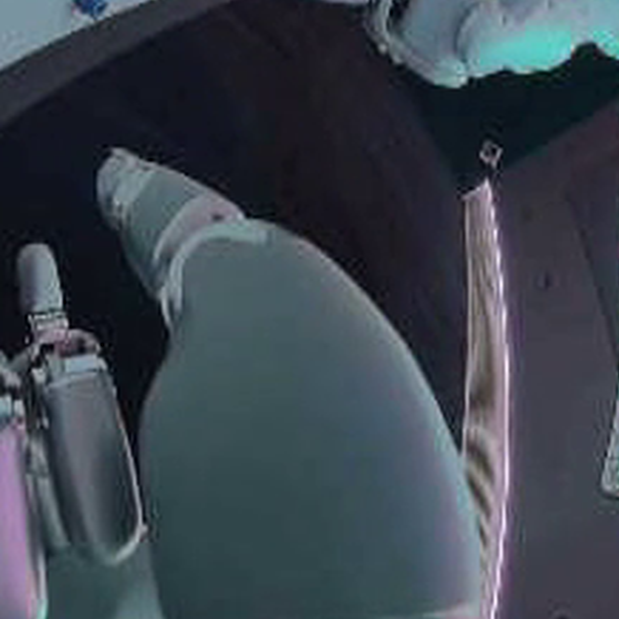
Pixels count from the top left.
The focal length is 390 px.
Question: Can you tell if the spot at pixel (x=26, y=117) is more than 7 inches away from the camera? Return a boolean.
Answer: True

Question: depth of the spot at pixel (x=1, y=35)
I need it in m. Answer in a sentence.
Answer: Along the camera's viewing axis, the spot at pixel (x=1, y=35) is 0.161 metres out.

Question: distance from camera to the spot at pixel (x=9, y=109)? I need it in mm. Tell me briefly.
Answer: The depth of the spot at pixel (x=9, y=109) is 250 millimetres.

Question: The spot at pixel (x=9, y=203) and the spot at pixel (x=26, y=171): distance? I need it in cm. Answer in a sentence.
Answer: The vector from the spot at pixel (x=9, y=203) to the spot at pixel (x=26, y=171) has a length of 3.2 centimetres.

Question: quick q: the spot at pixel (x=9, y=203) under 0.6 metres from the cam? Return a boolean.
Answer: True

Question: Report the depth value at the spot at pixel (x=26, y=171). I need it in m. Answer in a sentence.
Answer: In camera coordinates, the spot at pixel (x=26, y=171) has a depth of 0.272 metres.

